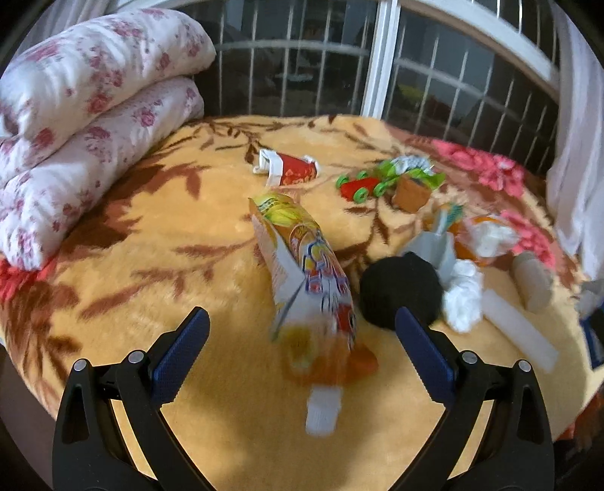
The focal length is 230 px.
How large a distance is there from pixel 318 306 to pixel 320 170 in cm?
23.6

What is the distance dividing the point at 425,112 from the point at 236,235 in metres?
0.713

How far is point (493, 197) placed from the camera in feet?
1.250

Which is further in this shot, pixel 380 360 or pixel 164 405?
pixel 380 360

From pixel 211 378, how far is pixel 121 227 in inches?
8.54

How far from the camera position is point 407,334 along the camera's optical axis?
3.68 inches

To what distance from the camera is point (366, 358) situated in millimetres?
131

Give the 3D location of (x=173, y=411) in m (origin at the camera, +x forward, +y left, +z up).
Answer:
(0.090, 0.072, -0.092)

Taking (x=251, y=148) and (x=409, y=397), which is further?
(x=251, y=148)

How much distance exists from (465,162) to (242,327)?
0.649 meters

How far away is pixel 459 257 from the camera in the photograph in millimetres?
201

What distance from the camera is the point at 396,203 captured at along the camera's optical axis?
10.85 inches

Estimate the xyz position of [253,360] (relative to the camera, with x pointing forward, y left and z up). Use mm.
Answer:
(126, 30, -69)

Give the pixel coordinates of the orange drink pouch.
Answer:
(302, 272)

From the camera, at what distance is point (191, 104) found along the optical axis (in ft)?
1.334

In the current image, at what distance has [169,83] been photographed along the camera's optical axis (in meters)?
0.331

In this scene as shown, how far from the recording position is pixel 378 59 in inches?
16.10

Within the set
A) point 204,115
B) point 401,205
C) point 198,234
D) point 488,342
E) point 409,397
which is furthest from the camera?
point 204,115
